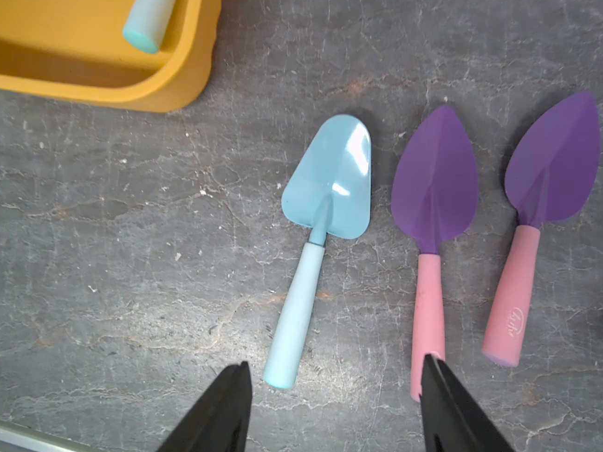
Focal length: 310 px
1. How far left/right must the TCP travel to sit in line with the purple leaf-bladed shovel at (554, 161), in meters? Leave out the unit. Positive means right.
0.19
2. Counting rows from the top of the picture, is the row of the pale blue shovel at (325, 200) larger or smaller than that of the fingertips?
smaller
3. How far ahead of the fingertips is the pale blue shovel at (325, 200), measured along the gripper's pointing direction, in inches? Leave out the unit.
7
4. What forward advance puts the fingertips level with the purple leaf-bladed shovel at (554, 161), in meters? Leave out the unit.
0.19
